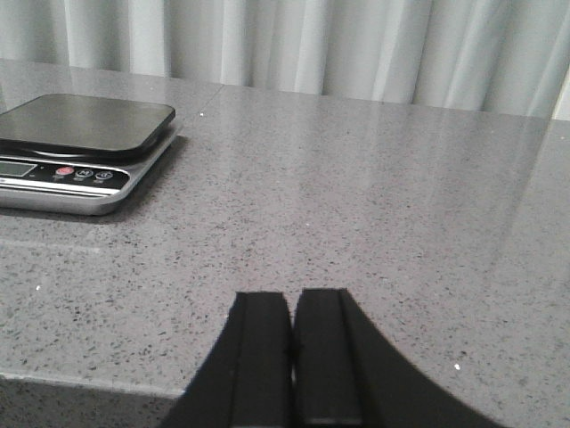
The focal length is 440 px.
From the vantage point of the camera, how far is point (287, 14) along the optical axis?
72.3cm

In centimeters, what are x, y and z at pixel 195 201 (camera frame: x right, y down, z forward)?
(-7.0, -0.2, 35.5)

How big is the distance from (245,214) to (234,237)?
0.036 meters

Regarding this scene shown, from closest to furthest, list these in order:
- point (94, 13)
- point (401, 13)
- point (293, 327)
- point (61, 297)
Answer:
point (293, 327) → point (61, 297) → point (401, 13) → point (94, 13)

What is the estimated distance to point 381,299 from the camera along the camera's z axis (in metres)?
0.264

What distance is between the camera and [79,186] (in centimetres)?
31.1

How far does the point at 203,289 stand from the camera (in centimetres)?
25.6

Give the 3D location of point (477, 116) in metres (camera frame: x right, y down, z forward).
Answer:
(0.321, -0.143, 0.724)

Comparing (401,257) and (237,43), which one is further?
(237,43)

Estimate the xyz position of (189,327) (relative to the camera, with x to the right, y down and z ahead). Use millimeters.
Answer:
(-48, 64, 228)

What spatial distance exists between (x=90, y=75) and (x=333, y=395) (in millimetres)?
754

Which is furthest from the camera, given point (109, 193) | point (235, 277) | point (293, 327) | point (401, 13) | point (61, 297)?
point (401, 13)

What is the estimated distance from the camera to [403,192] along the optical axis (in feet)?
1.357

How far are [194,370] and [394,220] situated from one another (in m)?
0.213

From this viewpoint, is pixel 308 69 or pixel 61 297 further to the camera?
pixel 308 69

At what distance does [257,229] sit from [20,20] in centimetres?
68.6

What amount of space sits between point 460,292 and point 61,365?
0.745 ft

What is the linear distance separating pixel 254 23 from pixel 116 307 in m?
0.610

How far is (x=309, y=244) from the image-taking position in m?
0.312

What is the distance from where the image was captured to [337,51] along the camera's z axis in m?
0.747

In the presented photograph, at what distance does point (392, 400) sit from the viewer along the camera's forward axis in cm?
6.8

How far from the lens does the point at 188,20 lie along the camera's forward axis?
74.5 centimetres

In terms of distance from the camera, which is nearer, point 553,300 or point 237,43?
point 553,300
